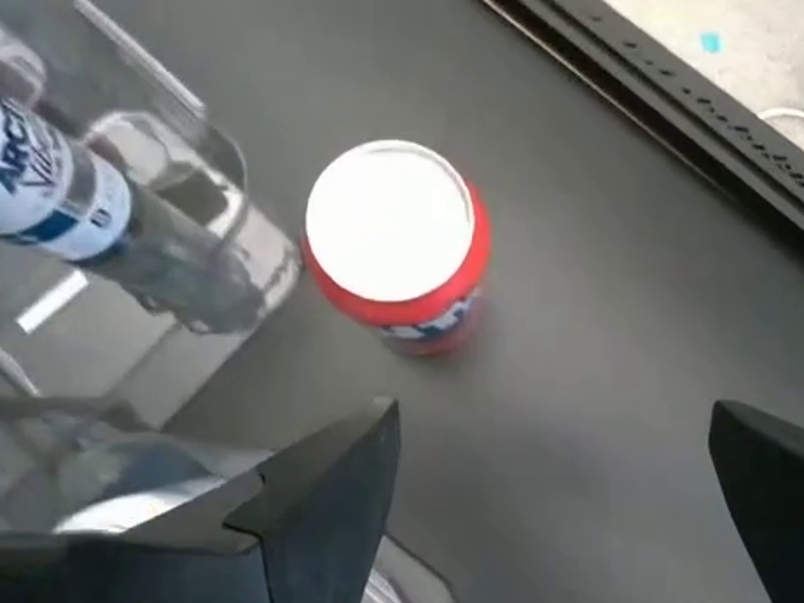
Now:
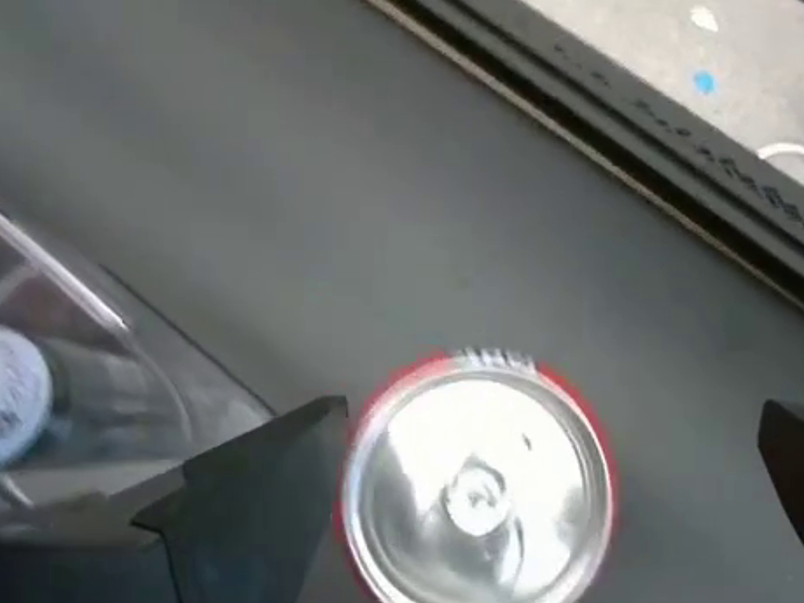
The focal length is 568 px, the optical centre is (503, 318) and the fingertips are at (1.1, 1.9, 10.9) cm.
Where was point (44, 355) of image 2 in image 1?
[129, 186]
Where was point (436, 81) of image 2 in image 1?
out of view
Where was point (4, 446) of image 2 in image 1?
[101, 235]
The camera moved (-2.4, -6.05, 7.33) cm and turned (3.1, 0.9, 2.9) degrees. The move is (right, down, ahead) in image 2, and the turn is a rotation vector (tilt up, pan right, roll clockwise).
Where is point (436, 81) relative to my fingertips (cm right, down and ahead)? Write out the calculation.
Same point in image 1: out of view, so can't triangulate
Depth by eye ≈ 27.6 cm
Right of the camera = (x - centre x) × depth / focal length = (436 - 503) × 27.6 / 568 = -3.3 cm
Down from the camera = (y - centre y) × depth / focal length = (81 - 318) × 27.6 / 568 = -11.5 cm
From the fingertips = (right, down, depth) - fingertips = (-3.3, -11.5, 27.6) - (1.1, 1.9, 10.9) = (-4.4, -13.4, 16.7) cm
Between the fingers? no
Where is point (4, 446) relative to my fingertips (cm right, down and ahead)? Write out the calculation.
Same point in image 1: (101, 235)
Lens distortion: small
With the camera's turn undone = (101, 235) rotated by (-3.1, -0.9, -2.9) degrees = (87, 286)
Shift in y = 286 - 446 = -160 px
Pixels from centre = 286 - 318 = -32 px
Depth = (focal length × move down - pixels from centre × move ahead) / shift = (568 × (-6.05) - (-32) × 7.33) / (-160) = (-3436.4 - (-234.56)) / (-160) = -3201.84 / (-160) = 20.0 cm
Right of the camera ≈ -17.8 cm
Down from the camera ≈ 4.6 cm
From the fingertips = (right, down, depth) - fingertips = (-17.8, 4.6, 20.0) - (1.1, 1.9, 10.9) = (-18.9, 2.7, 9.1) cm
Between the fingers? no
